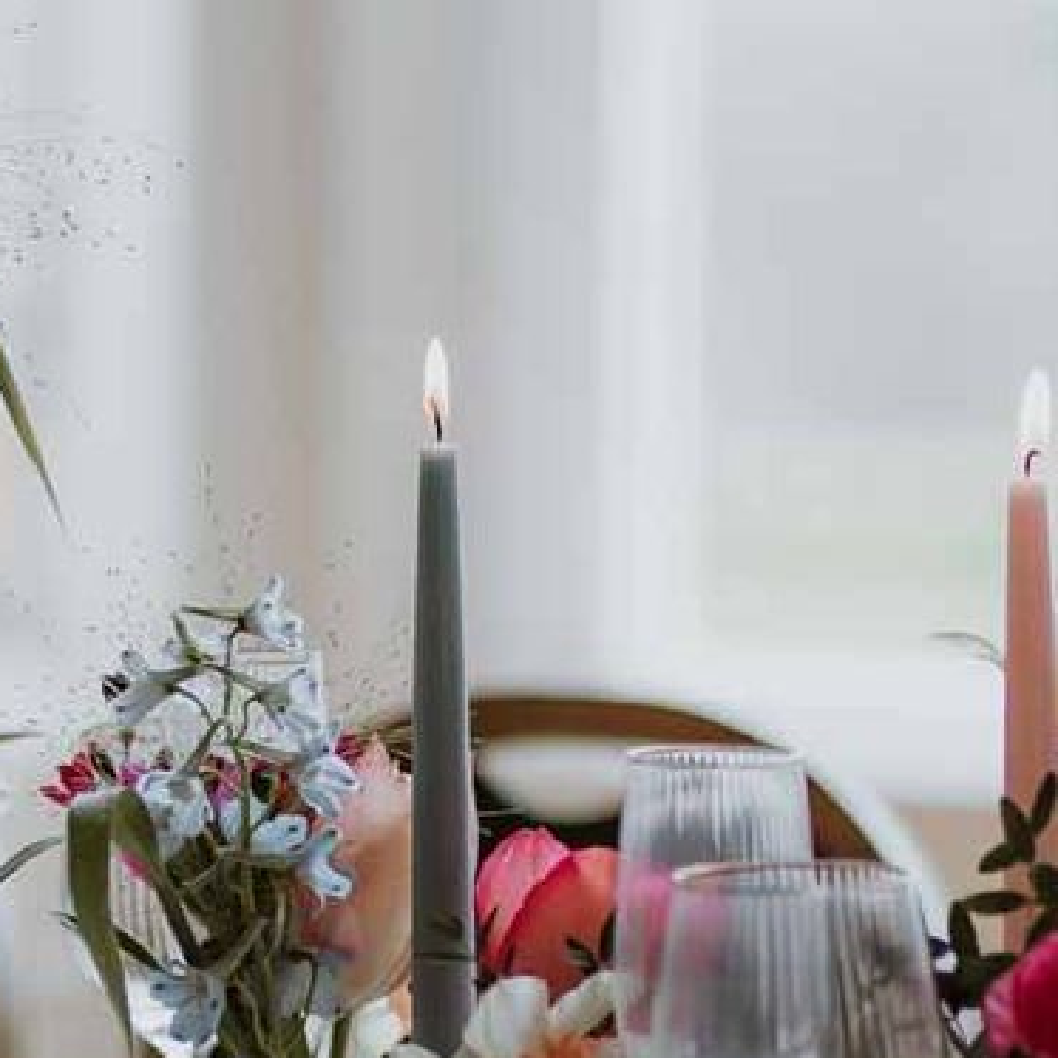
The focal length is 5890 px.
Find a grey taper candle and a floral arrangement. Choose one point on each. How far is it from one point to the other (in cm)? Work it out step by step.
Grey taper candle: pixel (438, 747), depth ≈ 183.9 cm
Floral arrangement: pixel (253, 911), depth ≈ 187.0 cm
Gap across the image ≈ 7.6 cm
Depth gap = 187.0 - 183.9 = 3.1 cm
Distance = √(gap across the image² + depth gap²) = √(7.6² + 3.1²) = 8.2 cm
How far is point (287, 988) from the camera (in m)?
1.88
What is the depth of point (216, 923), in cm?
187.2
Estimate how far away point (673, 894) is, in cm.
160.3
